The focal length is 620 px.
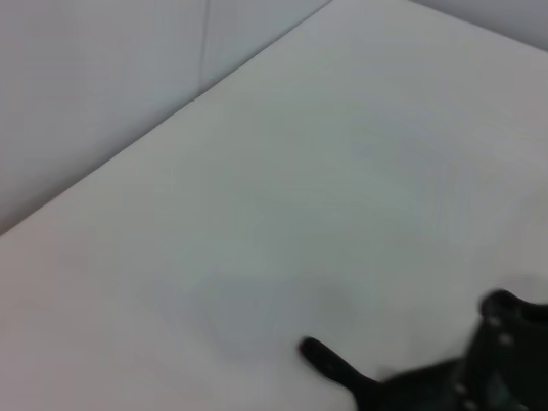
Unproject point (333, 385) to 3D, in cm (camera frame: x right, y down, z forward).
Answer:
(3.6, 11.0, 37.6)

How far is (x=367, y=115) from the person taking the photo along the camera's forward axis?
601 mm

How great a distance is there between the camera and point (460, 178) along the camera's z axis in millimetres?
550

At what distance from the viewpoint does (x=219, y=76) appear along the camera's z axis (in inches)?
23.65

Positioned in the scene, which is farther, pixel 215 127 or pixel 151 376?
pixel 215 127

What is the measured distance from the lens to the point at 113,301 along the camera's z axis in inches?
15.57

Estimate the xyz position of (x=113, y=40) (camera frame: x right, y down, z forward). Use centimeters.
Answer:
(-11.0, -11.4, 43.6)

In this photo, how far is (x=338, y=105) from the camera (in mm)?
605

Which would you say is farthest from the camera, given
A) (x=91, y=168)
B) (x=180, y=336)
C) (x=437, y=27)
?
(x=437, y=27)

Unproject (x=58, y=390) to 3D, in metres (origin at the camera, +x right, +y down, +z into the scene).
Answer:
(-0.119, 0.103, 0.347)

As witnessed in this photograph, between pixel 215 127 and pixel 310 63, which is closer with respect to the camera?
pixel 215 127

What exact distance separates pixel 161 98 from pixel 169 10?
79mm

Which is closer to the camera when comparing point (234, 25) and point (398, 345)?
point (398, 345)

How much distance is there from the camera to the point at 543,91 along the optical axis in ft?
2.27

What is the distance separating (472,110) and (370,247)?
248mm

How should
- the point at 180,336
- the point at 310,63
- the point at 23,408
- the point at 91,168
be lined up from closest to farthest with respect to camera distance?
the point at 23,408 < the point at 180,336 < the point at 91,168 < the point at 310,63

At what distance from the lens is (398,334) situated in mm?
413

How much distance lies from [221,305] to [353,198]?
0.517 feet

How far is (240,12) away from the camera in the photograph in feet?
1.90

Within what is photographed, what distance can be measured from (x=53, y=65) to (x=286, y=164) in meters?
0.20

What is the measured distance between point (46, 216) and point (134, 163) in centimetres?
8.5

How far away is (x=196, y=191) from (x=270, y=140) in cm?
9.7

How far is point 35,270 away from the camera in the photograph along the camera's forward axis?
0.40 meters
